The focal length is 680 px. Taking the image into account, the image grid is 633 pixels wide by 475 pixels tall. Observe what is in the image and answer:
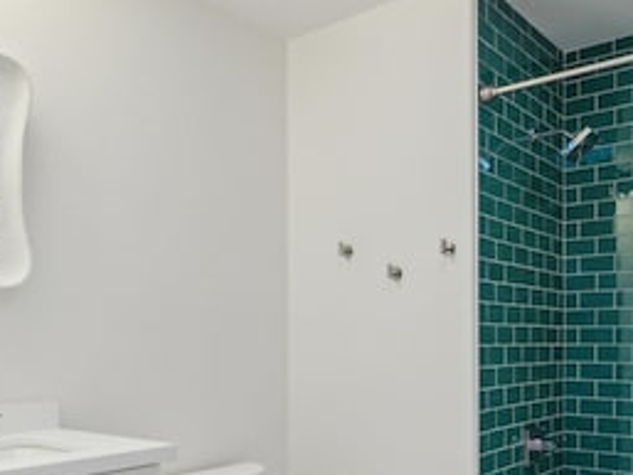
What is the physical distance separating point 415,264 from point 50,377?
1.30 m

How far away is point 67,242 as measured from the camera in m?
2.16

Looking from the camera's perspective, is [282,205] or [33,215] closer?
[33,215]

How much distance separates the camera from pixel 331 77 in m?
2.90

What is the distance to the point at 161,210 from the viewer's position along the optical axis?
2448 millimetres

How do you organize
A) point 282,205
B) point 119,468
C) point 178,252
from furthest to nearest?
point 282,205, point 178,252, point 119,468

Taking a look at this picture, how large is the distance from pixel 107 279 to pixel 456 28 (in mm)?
1499

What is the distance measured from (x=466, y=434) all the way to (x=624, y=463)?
3.19 ft

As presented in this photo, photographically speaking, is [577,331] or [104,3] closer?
[104,3]

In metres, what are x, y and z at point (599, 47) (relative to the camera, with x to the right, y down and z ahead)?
(1.27, -0.82, 3.17)

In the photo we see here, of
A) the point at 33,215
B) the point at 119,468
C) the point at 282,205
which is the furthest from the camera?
the point at 282,205

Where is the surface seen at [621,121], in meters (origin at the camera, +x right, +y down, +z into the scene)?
(1.32, -0.48, 3.02)

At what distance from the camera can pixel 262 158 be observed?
2.88 meters

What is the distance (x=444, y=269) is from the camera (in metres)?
2.45

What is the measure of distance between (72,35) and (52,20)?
0.07m

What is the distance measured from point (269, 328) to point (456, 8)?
1.39 metres

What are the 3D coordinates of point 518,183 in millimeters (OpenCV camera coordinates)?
(807, -199, 2760)

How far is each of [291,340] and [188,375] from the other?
556mm

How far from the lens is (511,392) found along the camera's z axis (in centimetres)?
256

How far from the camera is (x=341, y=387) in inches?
105

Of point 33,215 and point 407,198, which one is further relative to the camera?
point 407,198

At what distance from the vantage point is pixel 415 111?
2622mm

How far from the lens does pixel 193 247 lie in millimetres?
2539
